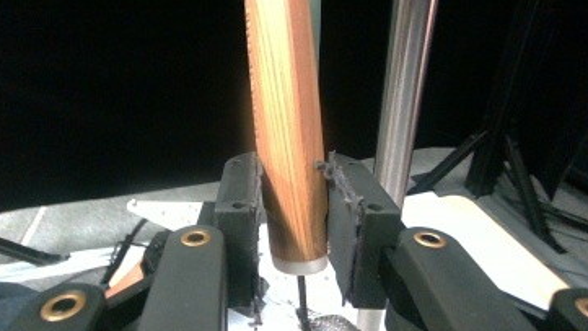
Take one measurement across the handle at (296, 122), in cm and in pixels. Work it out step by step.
Physical size ≈ 2.1 cm
Edges: (255, 125), (321, 121)
Apparent size = √((321 - 255)² + (125 - 121)²) = 66 px
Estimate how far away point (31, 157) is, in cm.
123.0
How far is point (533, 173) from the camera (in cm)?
125.3
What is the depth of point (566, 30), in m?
1.023
